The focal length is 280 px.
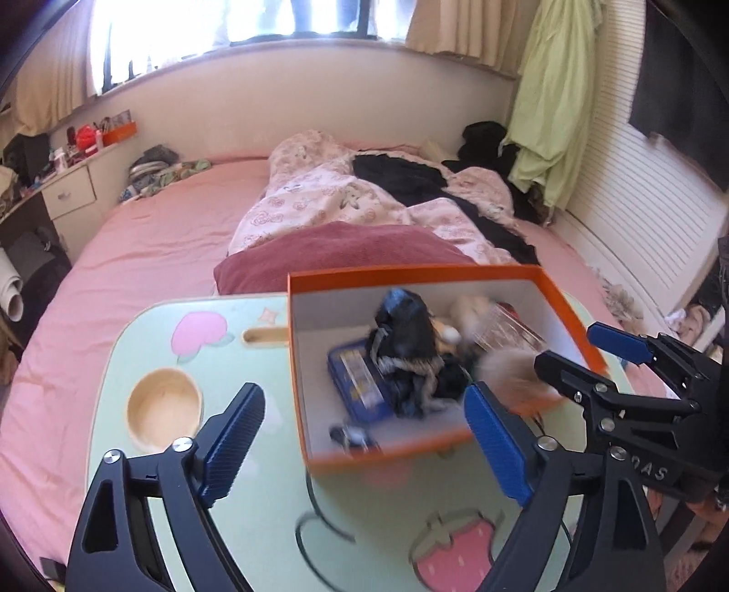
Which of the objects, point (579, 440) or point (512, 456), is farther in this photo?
point (579, 440)

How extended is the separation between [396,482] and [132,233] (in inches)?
39.40

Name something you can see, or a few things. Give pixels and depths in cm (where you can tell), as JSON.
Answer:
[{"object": "dark red pillow", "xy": [341, 250], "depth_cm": 32.4}, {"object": "black cable", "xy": [320, 516]}, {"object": "mint-green strawberry table", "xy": [228, 523], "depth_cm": 12.7}, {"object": "orange box", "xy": [411, 272], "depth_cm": 21.1}, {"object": "blue tin", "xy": [360, 383], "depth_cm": 18.9}, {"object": "shiny metal cup", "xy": [352, 438]}]

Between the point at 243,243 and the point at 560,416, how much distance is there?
49.7 centimetres

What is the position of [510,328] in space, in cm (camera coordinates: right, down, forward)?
(11.1, 1.4, 19.3)

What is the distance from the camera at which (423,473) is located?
0.17m

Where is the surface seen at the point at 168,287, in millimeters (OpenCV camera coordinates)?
(-450, -51, 532)

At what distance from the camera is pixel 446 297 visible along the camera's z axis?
0.765ft

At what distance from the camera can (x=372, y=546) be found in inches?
5.17

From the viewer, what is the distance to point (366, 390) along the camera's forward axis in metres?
0.19

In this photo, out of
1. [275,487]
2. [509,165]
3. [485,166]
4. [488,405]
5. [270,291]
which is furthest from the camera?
[485,166]

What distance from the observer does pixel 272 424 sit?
0.18 metres

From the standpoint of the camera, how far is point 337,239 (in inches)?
13.76

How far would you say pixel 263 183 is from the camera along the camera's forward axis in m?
0.92

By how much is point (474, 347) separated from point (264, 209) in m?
0.46

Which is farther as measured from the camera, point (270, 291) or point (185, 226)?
point (185, 226)

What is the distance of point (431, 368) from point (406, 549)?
12.5 centimetres

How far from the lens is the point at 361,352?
0.675 feet
